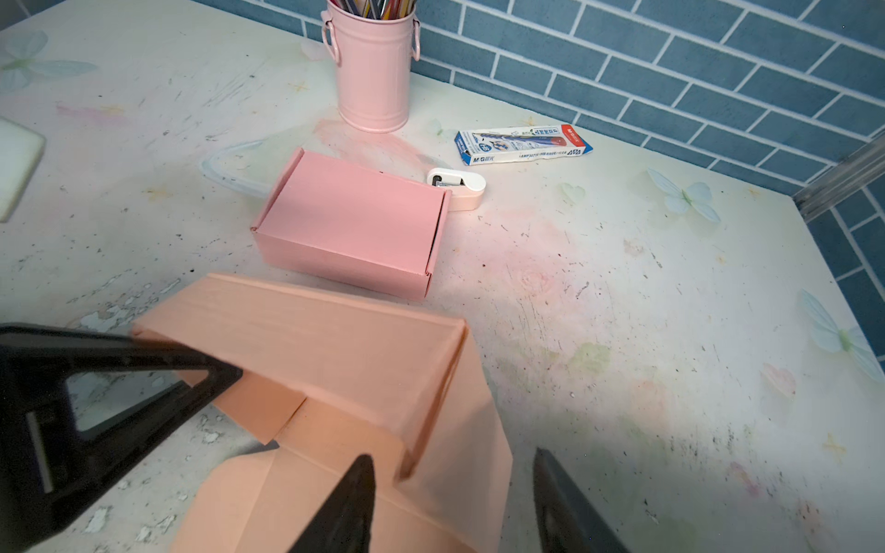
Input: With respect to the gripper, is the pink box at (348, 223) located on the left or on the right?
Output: Left
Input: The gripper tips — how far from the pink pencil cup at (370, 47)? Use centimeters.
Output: 38.1 centimeters
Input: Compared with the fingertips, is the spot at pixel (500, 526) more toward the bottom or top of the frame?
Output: Bottom
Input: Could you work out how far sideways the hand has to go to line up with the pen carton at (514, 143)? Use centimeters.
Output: Right 9.4 centimeters
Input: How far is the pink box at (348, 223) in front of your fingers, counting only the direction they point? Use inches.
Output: 8.3 inches
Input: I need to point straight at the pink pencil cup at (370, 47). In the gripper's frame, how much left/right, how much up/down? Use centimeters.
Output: Left 7.9 centimeters and up 15.3 centimeters
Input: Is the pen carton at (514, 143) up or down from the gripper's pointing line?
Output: Up
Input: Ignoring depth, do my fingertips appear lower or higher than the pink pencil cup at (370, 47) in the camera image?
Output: Lower
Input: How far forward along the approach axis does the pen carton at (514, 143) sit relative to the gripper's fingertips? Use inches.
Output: 15.9 inches
